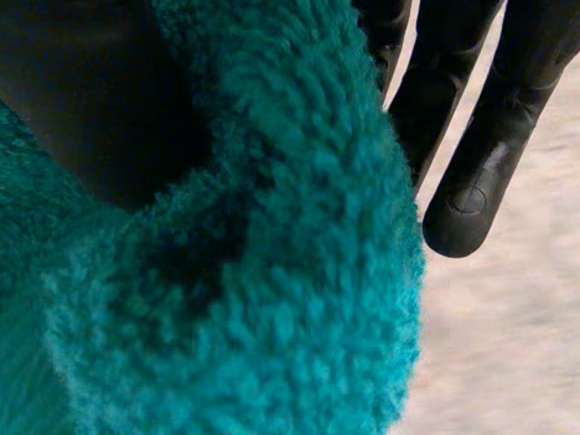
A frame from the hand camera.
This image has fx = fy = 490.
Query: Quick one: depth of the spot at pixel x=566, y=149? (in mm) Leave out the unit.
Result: 468
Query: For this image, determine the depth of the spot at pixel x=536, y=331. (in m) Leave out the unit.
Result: 0.466
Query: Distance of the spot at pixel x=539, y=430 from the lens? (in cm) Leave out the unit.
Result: 45.9
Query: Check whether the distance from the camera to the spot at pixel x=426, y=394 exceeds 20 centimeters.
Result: Yes
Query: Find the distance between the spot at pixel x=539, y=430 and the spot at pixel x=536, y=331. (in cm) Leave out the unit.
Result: 9.8
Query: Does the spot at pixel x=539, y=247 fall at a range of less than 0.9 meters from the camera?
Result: Yes
